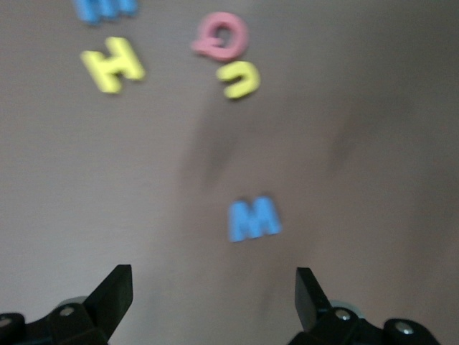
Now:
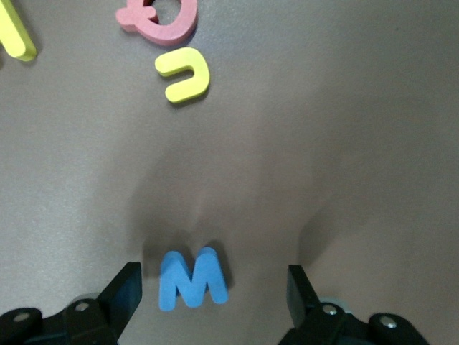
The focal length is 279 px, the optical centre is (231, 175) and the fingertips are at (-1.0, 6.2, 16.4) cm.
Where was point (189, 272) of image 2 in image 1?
[249, 214]
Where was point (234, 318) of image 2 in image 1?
[286, 245]
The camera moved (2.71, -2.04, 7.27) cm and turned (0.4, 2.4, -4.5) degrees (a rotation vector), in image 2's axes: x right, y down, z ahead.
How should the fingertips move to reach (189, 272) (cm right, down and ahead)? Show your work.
In image 1: (249, 214)
Lens distortion: small
Without the rotation = (249, 214) rotated by (-0.4, -2.4, 4.5) degrees = (234, 217)
Parallax in y = 217 − 272 = -55 px
Pixels from centre = 217 − 175 = 42 px
Depth = (focal length × move down − pixels from centre × move ahead) / parallax = (279 × (-2.04) − 42 × 7.27) / (-55) = (-569.16 − 305.34) / (-55) = -874.5 / (-55) = 15.9 cm
Right of the camera = (x − centre x) × depth / focal length = (189 − 231) × 15.9 / 279 = -2.4 cm
Down from the camera = (y − centre y) × depth / focal length = (272 − 175) × 15.9 / 279 = 5.5 cm
From the fingertips = (right, down, depth) − fingertips = (-2.4, 5.5, 15.9) − (-1.0, 6.2, 16.4) = (-1.4, -0.7, -0.5) cm
Would closing now pinch that exact spot? yes
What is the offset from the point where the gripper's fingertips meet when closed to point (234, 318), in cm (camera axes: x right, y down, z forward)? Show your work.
In image 1: (286, 245)
Lens distortion: small
Without the rotation = (286, 245) rotated by (-0.4, -2.4, 4.5) degrees = (268, 250)
Parallax in y = 250 − 318 = -68 px
Pixels from centre = 250 − 175 = 75 px
Depth = (focal length × move down − pixels from centre × move ahead) / parallax = (279 × (-2.04) − 75 × 7.27) / (-68) = (-569.16 − 545.25) / (-68) = -1114.41 / (-68) = 16.4 cm
Right of the camera = (x − centre x) × depth / focal length = (234 − 231) × 16.4 / 279 = 0.2 cm
Down from the camera = (y − centre y) × depth / focal length = (318 − 175) × 16.4 / 279 = 8.4 cm
From the fingertips = (right, down, depth) − fingertips = (0.2, 8.4, 16.4) − (-1.0, 6.2, 16.4) = (1.2, 2.2, 0.0) cm
Would closing now pinch that exact spot? no
